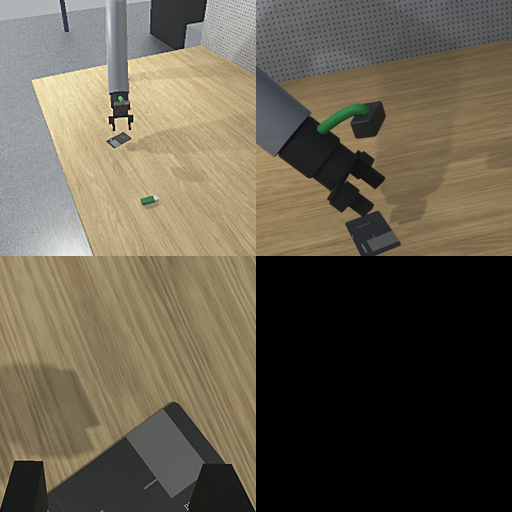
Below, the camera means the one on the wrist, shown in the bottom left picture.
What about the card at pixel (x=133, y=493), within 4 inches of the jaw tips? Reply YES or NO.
YES

